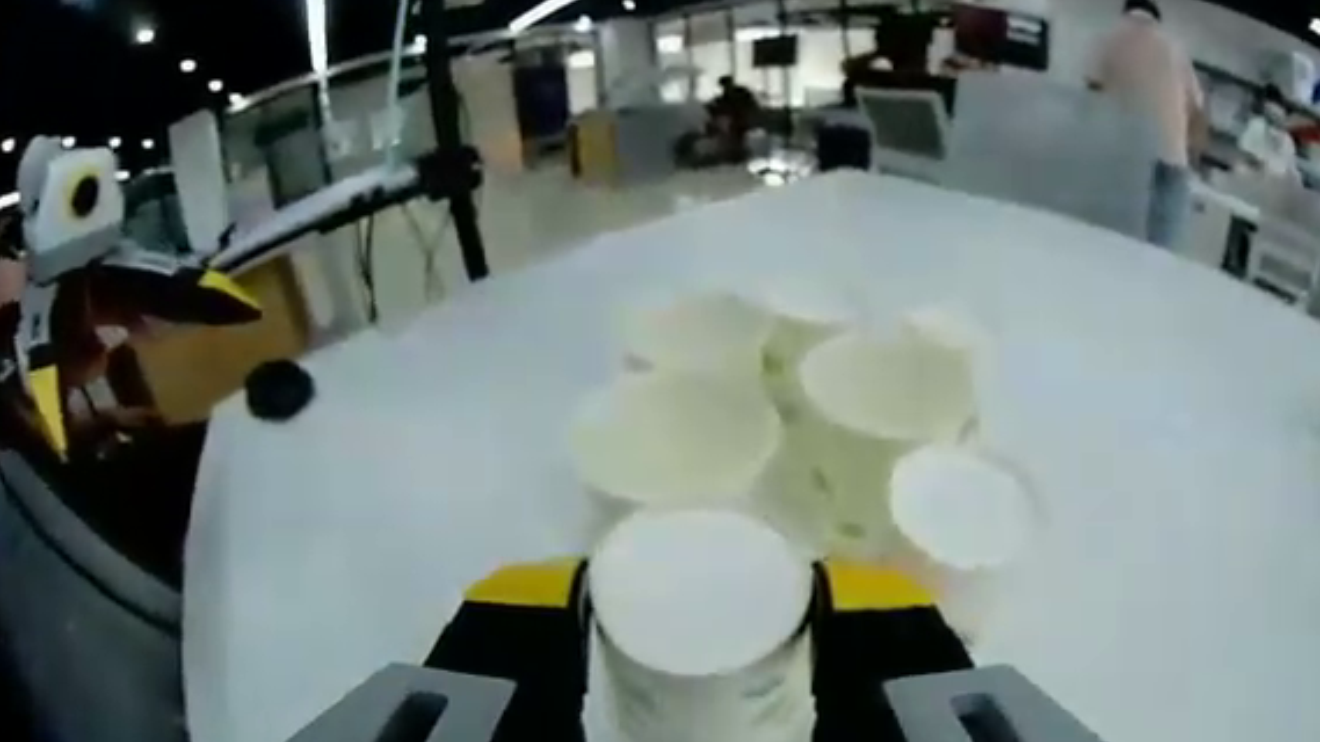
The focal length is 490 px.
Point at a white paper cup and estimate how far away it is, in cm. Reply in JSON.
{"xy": [657, 441], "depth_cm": 16.2}
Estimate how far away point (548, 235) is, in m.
3.538
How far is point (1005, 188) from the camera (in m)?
0.819
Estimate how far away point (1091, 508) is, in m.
0.193
